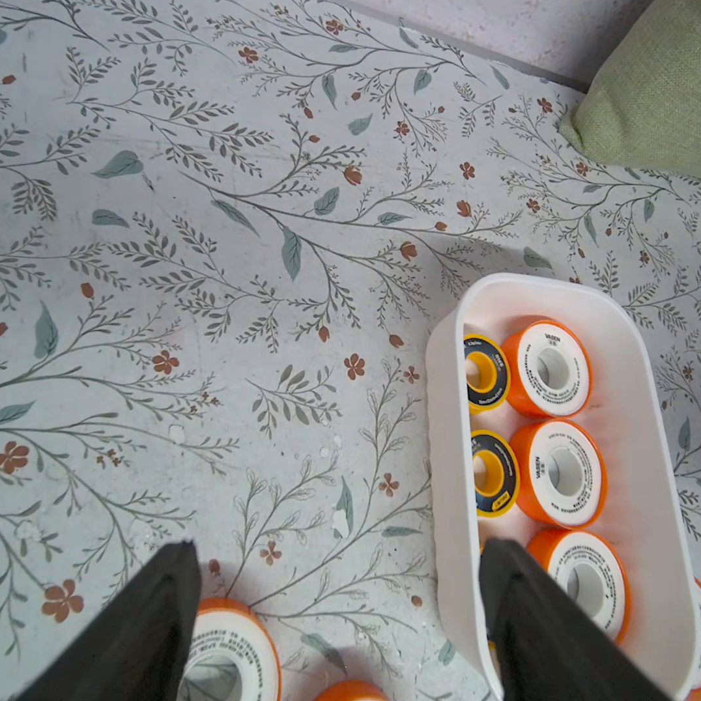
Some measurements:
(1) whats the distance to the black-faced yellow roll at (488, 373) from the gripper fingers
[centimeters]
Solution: 25.1 cm.
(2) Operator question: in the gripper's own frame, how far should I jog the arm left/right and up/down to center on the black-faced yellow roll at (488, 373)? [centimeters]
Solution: 10.1 cm to the right, 9.4 cm down.
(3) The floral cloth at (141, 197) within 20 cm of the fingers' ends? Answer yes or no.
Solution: No.
